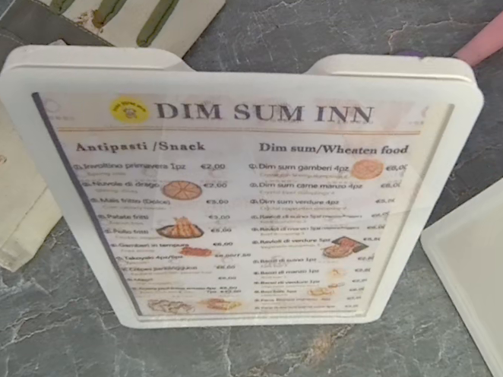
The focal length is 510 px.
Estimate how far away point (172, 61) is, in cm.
17.4
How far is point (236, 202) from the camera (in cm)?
22.9
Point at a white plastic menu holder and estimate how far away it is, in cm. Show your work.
Position in the image: (248, 191)
Endpoints: (49, 185), (437, 196)
Apparent size = sqrt((437 - 49)^2 + (196 - 185)^2) = 388 px
Real size: about 16.6 cm
Depth = focal length * real size / apparent size = 510 * 16.6 / 388 = 21.8 cm
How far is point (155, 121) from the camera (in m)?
0.19
